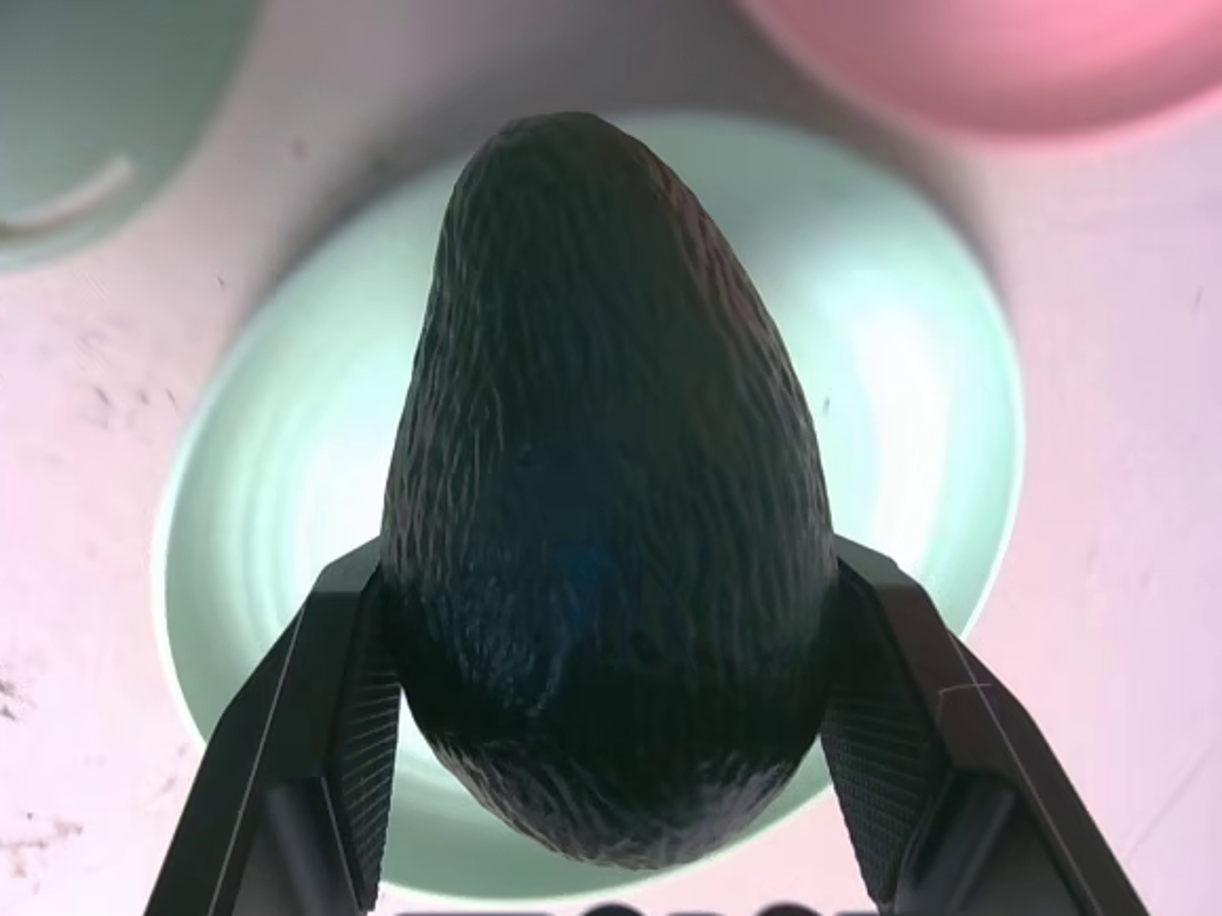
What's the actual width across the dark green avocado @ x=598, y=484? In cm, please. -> 5.1 cm.
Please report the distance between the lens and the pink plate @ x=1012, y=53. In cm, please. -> 15.2 cm.
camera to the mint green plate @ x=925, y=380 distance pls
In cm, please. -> 17.8 cm.
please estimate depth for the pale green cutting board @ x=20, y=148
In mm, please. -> 132 mm.
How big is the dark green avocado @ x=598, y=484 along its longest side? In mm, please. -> 84 mm.
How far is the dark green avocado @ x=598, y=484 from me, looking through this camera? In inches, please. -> 3.3 in.
